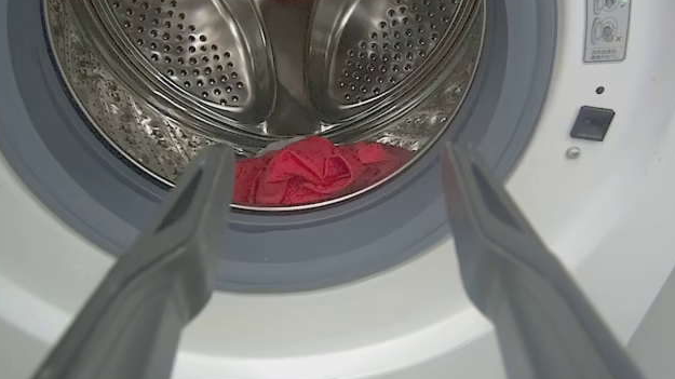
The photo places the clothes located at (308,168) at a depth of 471 mm.
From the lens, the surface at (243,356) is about 443 mm away.
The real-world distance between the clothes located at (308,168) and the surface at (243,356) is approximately 161 mm.
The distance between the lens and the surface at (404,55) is 725 mm.
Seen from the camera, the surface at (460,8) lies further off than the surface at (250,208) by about 211 mm.
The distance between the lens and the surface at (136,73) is 711 mm.
